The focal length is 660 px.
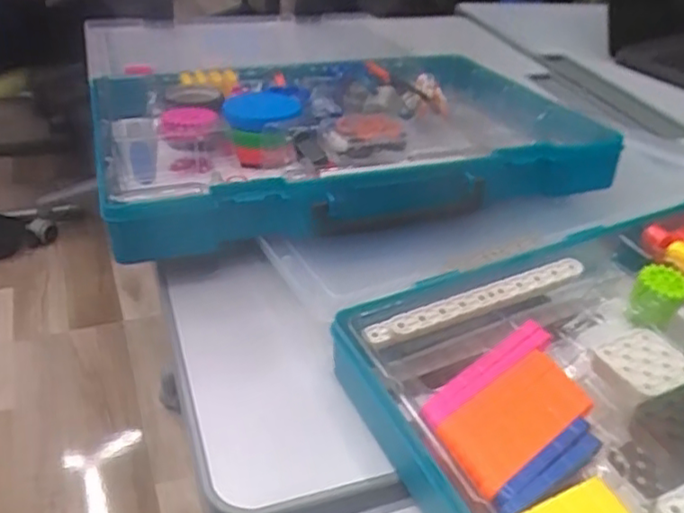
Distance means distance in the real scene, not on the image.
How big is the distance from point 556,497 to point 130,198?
266 mm

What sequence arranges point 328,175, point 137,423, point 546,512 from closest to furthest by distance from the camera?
1. point 546,512
2. point 328,175
3. point 137,423

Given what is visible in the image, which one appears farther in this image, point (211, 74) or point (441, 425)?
point (211, 74)

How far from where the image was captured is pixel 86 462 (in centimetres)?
106.3

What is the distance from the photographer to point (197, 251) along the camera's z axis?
39.5 centimetres

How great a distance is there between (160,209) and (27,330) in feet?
3.560

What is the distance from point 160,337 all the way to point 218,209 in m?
1.015

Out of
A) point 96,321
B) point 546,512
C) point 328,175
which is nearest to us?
point 546,512

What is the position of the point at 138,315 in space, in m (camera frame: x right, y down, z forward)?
(-0.410, 0.119, 1.318)

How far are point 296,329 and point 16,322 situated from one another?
105.2 cm

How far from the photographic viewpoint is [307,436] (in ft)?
1.618

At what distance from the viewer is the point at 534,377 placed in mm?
303

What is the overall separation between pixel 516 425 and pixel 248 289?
0.197 m

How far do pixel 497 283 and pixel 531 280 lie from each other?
0.022 metres

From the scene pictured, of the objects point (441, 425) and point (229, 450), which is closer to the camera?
point (441, 425)

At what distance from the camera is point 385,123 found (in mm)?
493

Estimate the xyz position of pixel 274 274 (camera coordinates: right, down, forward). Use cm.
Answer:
(-4.2, 1.1, 41.0)

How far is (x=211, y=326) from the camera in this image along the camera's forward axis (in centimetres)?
41.9

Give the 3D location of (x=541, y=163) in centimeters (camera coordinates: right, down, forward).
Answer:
(13.7, -6.4, 45.2)

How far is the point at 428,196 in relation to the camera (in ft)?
1.392

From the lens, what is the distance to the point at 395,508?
0.963 ft

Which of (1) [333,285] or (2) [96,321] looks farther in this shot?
(2) [96,321]

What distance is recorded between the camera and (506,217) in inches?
18.36
